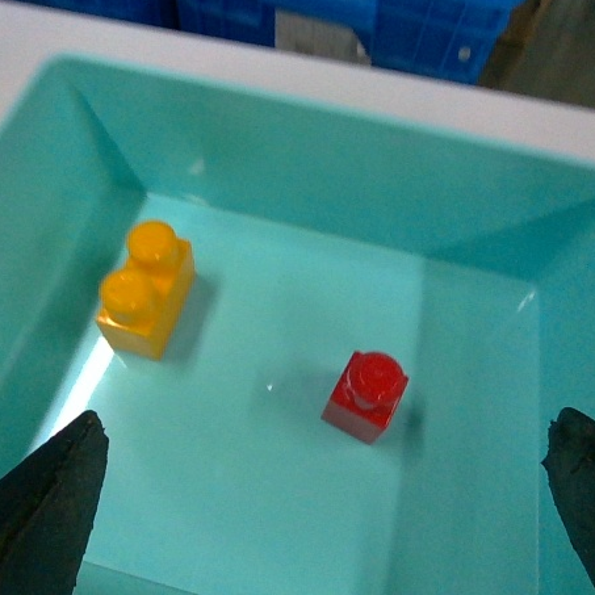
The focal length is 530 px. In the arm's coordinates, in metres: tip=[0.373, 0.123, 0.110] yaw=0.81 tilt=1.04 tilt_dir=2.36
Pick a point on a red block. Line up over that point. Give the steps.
Red block: pixel (365, 393)
Going straight down, the gripper lands at: (276, 525)
Offset right in the picture ≈ 0.038 m
Offset up in the picture ≈ 0.051 m
Picture right, in the arm's axes = (cos(yaw), sin(yaw)) = (cos(0.81), sin(0.81)) = (0.689, 0.724)
Picture up, in the arm's axes = (-sin(yaw), cos(yaw)) = (-0.724, 0.689)
Move = offset right · picture right + offset up · picture up = 0.038 · (0.689, 0.724) + 0.051 · (-0.724, 0.689) = (-0.011, 0.063) m
New position = tip + move = (0.373, 0.123) + (-0.011, 0.063) = (0.362, 0.186) m
Length of the move = √((-0.011)² + 0.063²) = 0.064 m
Lined up already (within 0.02 m)? 0.064 ≥ 0.02, so no
